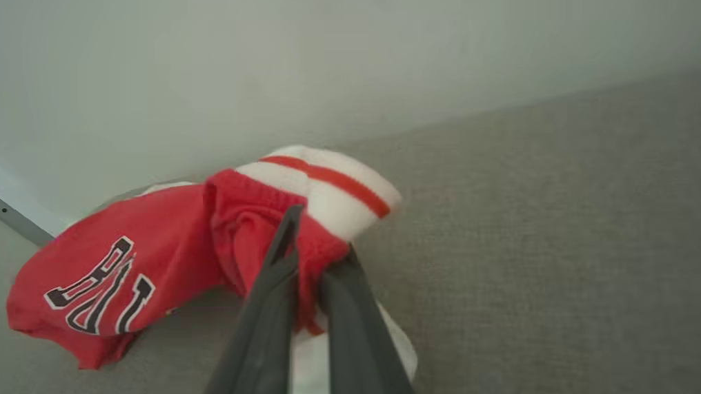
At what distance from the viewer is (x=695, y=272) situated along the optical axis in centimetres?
14.4

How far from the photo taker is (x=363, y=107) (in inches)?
16.20

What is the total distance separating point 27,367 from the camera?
0.224 metres

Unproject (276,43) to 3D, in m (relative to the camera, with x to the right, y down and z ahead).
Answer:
(-0.085, -0.175, 0.370)

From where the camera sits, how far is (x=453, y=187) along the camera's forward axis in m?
0.220

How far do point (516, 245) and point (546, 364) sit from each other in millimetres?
57

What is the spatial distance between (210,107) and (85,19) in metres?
0.188

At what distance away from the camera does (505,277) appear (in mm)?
167

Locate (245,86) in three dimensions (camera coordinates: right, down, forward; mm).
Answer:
(-135, -142, 418)

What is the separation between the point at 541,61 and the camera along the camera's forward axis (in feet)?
1.110

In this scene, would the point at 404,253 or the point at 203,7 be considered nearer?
the point at 404,253

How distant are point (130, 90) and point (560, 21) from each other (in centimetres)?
53.3

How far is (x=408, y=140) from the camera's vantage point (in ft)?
0.912

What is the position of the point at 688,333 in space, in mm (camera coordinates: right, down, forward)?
(125, 51, 131)

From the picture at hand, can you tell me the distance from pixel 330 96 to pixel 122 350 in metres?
0.323

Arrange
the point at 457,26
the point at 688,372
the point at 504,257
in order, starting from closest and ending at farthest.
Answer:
the point at 688,372
the point at 504,257
the point at 457,26

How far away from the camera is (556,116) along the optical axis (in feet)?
0.800

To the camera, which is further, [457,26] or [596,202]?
[457,26]

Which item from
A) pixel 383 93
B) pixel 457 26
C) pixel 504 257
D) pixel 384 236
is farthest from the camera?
pixel 383 93

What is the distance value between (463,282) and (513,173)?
0.084 meters

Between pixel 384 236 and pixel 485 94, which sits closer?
pixel 384 236

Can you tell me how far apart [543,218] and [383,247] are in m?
0.085

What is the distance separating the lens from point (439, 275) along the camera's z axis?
17.8cm
